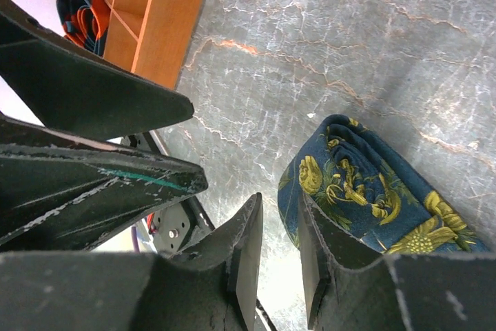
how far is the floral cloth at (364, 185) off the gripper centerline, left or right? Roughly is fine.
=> 4 cm right.
